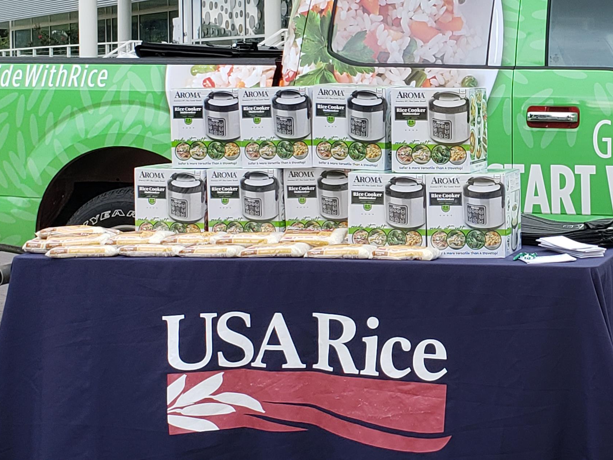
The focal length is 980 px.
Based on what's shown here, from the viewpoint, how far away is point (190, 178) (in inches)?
134

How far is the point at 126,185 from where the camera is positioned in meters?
5.55

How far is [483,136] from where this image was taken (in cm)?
328

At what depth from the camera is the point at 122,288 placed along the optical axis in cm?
315

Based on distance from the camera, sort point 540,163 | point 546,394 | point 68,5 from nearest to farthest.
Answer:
point 546,394, point 540,163, point 68,5

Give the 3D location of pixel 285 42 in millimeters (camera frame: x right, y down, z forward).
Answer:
(-109, -957, 5006)

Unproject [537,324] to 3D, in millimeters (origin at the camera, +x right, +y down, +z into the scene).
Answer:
(684, 280, 2887)

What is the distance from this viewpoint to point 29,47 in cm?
3600

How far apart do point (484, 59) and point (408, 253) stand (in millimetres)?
1954

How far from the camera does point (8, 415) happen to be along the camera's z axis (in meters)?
3.25

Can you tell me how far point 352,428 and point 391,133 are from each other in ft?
3.14

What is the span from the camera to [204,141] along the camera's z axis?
3.45 meters

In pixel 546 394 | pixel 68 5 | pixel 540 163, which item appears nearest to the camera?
pixel 546 394

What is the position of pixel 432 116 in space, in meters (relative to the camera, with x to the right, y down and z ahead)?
(0.40, -0.36, 3.10)

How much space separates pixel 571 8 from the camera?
4.67 metres

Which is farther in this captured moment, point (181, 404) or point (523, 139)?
point (523, 139)

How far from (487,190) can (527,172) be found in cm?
165

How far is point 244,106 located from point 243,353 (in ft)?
2.86

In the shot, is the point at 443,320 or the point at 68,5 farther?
the point at 68,5

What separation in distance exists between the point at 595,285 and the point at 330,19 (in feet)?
8.10

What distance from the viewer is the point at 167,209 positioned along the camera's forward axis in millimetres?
3451

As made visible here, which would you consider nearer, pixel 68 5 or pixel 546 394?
pixel 546 394

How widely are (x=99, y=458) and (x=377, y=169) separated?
1.31 m
